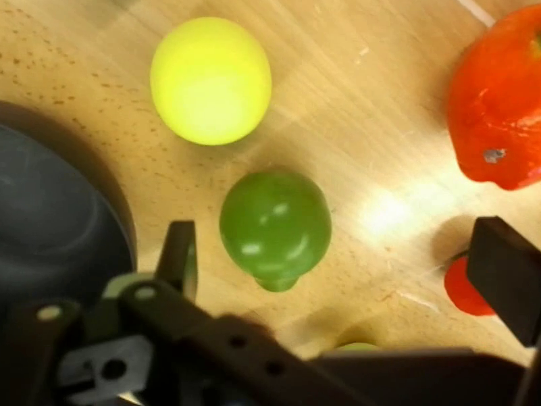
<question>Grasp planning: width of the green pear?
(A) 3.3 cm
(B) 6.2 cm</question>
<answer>(B)</answer>
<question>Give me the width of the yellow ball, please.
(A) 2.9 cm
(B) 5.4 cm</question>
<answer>(B)</answer>
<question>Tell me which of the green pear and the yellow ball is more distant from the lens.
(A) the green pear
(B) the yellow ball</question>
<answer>(A)</answer>
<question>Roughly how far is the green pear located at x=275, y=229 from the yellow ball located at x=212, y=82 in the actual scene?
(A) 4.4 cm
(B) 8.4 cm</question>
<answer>(B)</answer>
